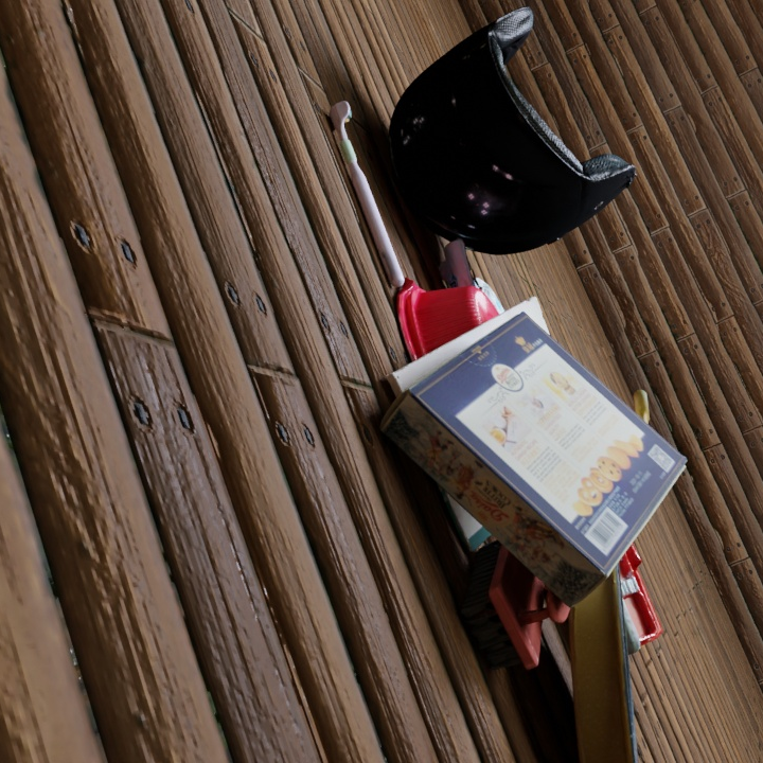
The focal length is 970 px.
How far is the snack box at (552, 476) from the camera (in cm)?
71.5
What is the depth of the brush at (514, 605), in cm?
71.5
